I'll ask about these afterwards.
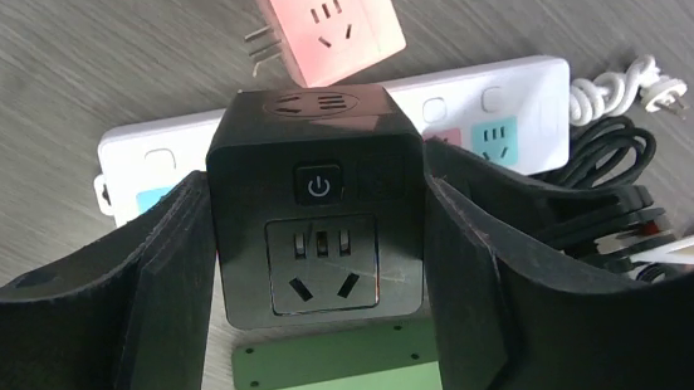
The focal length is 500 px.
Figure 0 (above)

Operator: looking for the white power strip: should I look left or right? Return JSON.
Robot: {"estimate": "right"}
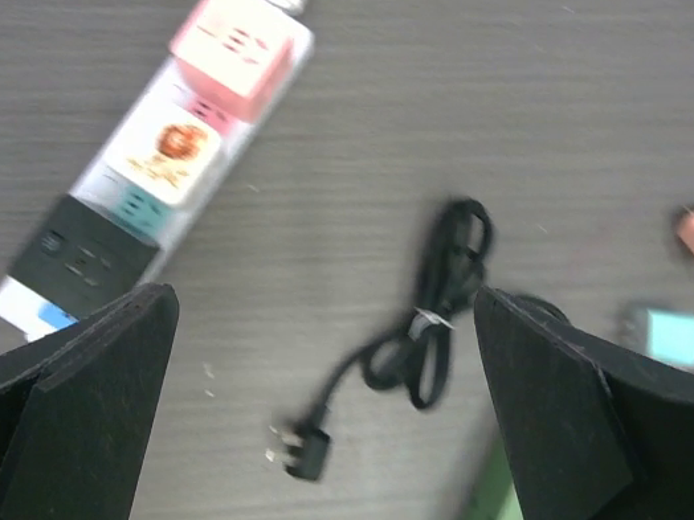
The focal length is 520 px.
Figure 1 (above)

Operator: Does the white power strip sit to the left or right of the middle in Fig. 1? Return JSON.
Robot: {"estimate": "left"}
